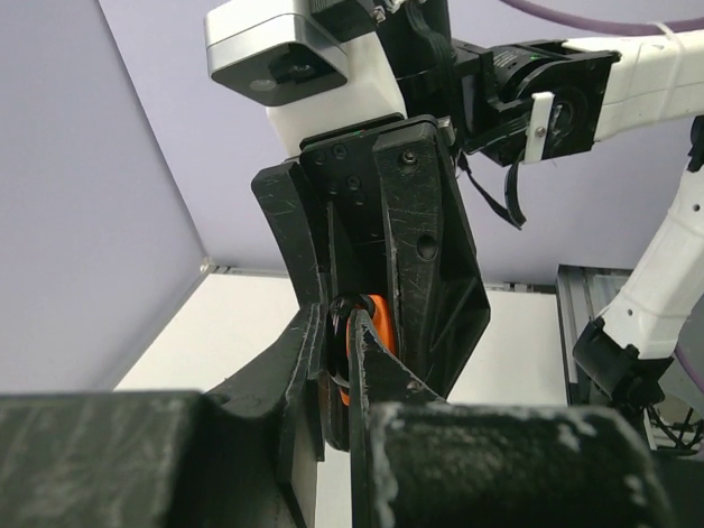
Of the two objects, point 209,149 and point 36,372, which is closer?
point 36,372

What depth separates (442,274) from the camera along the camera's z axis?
6.98 inches

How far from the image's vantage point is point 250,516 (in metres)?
0.05

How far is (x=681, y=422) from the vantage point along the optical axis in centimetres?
53.2

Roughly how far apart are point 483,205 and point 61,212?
0.68 metres

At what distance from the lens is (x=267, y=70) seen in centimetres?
15.0

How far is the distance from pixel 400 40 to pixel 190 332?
0.71 meters

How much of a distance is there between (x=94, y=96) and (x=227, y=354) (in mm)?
474

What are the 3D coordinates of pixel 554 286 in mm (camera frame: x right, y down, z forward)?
(369, 41, 793)

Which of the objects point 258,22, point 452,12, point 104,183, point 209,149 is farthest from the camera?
point 209,149

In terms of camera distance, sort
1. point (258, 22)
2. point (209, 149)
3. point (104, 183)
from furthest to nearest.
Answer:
point (209, 149) → point (104, 183) → point (258, 22)

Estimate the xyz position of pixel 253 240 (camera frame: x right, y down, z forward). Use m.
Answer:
(-0.212, -0.051, 0.951)

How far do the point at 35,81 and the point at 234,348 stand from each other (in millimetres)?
489

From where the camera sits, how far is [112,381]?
0.72m

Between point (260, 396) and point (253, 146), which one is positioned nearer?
point (260, 396)

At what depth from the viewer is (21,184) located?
61.1cm

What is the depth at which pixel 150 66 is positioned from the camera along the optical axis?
2.470 ft

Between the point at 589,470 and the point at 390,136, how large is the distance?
5.47 inches

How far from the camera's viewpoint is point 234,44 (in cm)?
14.1

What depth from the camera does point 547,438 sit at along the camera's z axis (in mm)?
32

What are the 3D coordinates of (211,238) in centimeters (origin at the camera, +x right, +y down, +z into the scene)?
(-31.4, -5.8, 98.4)

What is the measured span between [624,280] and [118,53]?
951 millimetres
